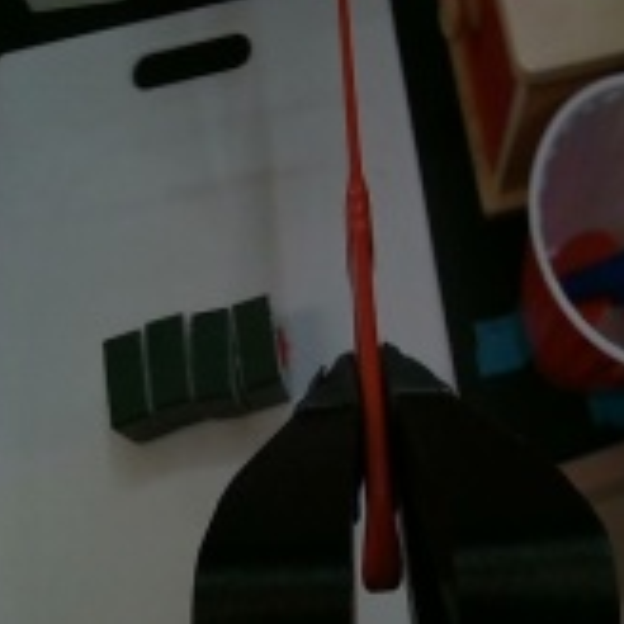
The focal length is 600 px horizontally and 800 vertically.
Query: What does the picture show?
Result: A black gripper holds a thin red utensil-like object over a white board with a row of dark green blocks, beside a white-rimmed container.
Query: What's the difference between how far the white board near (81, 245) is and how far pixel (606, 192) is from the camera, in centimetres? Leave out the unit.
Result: 8.8
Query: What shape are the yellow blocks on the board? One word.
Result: Rectangular, but they're green.
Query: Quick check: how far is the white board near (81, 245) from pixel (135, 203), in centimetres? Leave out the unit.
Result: 3.8
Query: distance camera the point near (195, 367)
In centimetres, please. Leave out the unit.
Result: 30.5
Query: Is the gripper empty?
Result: No, it's holding something.
